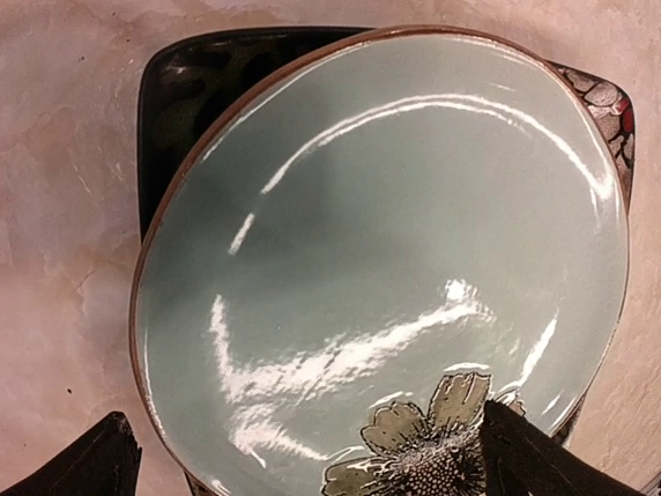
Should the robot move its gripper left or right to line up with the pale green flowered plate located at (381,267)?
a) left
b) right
b)
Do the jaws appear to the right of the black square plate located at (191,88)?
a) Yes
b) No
a)
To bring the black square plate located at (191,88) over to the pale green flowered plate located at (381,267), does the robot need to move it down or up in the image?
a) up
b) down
b)
